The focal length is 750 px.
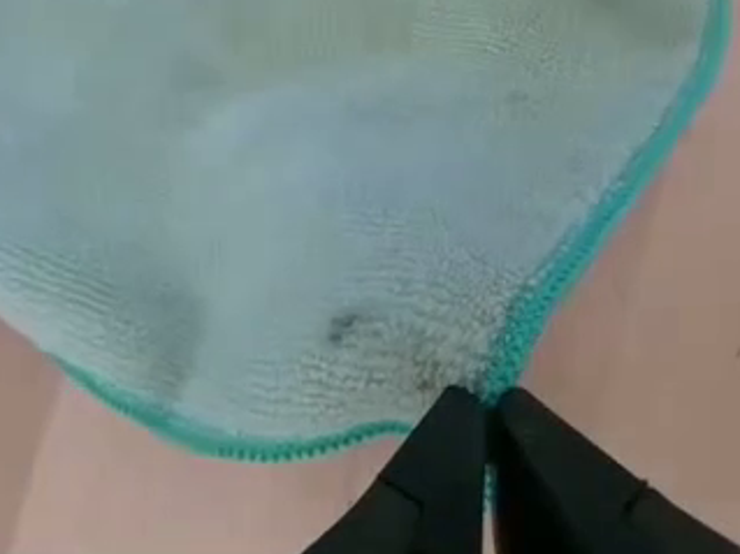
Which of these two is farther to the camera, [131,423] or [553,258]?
[131,423]

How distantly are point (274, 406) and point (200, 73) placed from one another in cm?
9.1

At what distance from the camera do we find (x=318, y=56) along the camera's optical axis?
0.650 feet

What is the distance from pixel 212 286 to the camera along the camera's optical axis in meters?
0.180

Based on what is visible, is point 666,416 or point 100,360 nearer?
point 100,360

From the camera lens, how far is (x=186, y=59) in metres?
0.198

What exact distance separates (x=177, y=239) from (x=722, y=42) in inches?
6.20

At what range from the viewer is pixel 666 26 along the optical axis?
196 mm

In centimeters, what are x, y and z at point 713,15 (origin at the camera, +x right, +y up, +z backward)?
(9.5, 7.3, -20.3)

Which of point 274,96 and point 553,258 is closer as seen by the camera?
point 553,258

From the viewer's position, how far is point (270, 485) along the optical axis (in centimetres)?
19.7

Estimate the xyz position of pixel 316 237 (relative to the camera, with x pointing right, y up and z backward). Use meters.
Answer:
(-0.012, 0.009, -0.176)

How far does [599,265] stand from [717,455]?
62mm

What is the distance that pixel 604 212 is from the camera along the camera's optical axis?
0.585 feet

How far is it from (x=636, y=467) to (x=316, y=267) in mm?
104

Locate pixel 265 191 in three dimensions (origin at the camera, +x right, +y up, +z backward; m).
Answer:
(-0.025, 0.021, -0.185)

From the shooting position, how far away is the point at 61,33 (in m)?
0.199

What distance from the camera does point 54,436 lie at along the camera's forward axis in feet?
0.645

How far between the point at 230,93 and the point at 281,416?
0.087 m

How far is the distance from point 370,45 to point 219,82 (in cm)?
4.0

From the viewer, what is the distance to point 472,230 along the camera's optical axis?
16.8 cm
